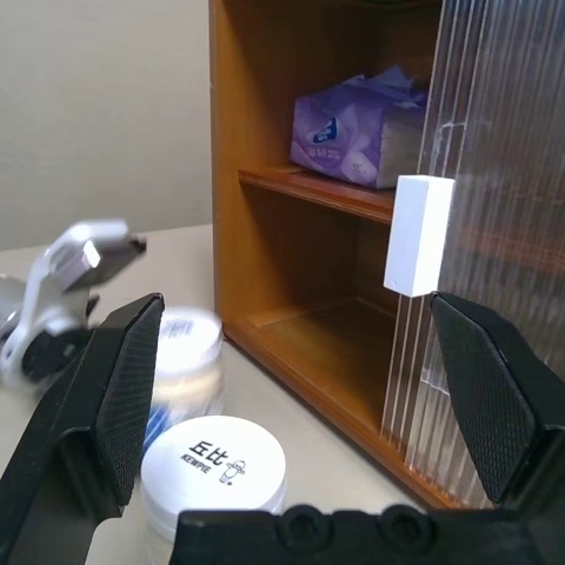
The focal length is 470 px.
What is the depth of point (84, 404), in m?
0.070
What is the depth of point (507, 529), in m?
0.058
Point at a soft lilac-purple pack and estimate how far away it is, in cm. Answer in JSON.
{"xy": [358, 128], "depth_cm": 34.6}
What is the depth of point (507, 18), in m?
0.186
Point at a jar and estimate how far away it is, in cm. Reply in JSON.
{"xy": [214, 462], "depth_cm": 19.1}
